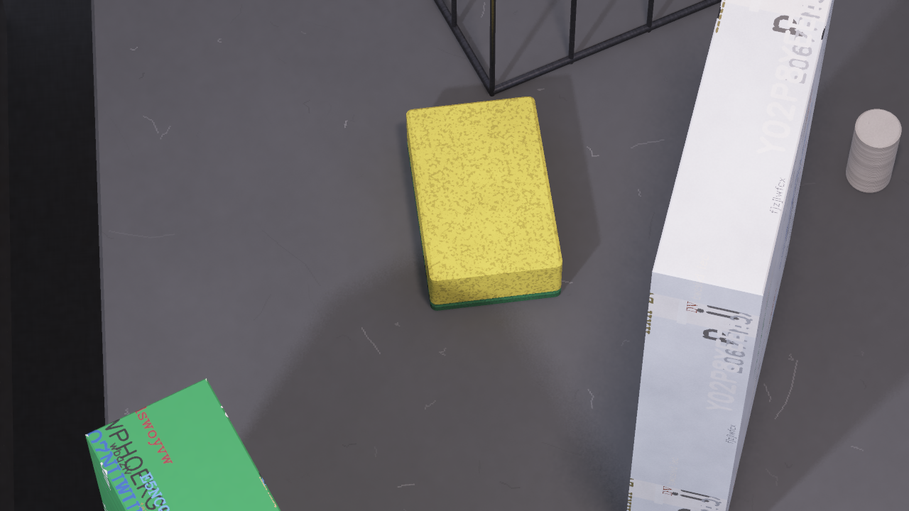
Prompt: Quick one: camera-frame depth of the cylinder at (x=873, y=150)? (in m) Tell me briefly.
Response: I'd estimate 1.6m.

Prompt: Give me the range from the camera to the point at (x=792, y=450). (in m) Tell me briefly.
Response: I'd say 1.6m.

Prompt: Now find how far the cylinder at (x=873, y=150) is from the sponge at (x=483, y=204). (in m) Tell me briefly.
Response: roughly 0.2m

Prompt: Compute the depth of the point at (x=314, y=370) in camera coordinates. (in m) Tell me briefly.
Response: The camera is 1.6m from the point at (x=314, y=370).

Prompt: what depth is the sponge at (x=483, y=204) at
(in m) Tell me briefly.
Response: It's about 1.6m away.

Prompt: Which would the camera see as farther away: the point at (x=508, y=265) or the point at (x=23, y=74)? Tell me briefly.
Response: My answer is the point at (x=23, y=74).

